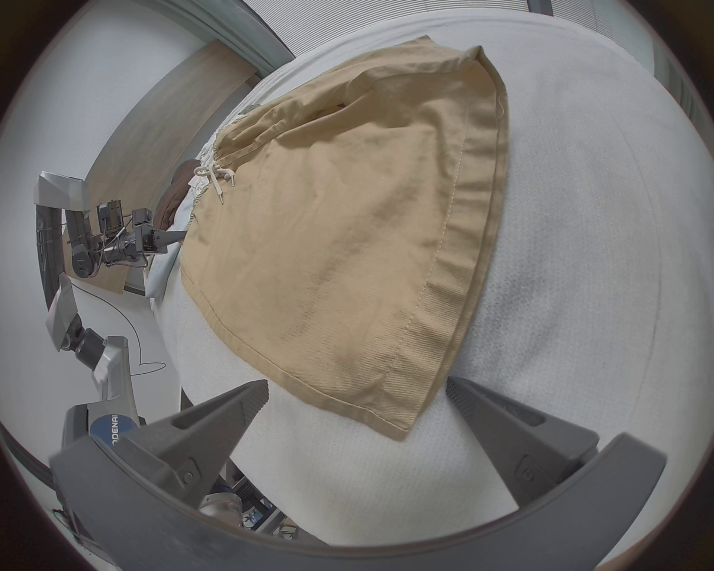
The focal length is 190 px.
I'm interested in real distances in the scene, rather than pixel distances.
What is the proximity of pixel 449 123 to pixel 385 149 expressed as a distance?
50 millimetres

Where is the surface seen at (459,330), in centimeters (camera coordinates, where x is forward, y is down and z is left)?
(7.7, 1.9, -4.5)

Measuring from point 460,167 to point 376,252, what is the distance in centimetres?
6.9

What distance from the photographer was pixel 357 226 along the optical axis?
11.9 centimetres

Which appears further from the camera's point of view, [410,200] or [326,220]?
[326,220]

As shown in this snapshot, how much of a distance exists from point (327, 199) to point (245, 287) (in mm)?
108

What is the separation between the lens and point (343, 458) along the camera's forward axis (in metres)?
0.084

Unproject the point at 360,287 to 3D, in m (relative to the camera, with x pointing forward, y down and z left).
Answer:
(0.107, 0.001, -0.002)

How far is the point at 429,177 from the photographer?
0.334 feet

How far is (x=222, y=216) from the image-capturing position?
0.827 ft

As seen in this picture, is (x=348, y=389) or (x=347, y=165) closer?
(x=348, y=389)

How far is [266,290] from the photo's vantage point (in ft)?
0.480

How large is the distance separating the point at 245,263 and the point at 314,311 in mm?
110

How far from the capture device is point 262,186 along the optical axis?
0.204m

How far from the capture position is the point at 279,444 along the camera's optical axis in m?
0.105

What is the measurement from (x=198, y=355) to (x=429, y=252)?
0.266 metres

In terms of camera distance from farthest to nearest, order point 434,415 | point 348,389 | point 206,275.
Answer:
point 206,275, point 348,389, point 434,415

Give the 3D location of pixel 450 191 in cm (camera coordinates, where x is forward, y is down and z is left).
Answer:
(9.2, -5.2, -5.2)

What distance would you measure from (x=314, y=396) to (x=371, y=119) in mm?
215

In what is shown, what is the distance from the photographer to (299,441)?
9.9cm

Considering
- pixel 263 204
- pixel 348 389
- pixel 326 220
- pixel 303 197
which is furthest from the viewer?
pixel 263 204

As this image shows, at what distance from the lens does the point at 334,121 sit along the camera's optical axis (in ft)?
0.496

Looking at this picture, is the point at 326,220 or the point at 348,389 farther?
the point at 326,220
